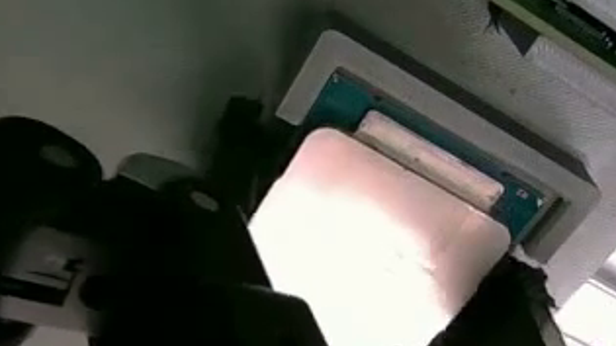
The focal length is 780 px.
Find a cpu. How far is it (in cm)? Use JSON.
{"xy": [376, 241], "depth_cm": 14.1}
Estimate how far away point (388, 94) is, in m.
0.131
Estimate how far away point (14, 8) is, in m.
0.136
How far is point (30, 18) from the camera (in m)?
0.136
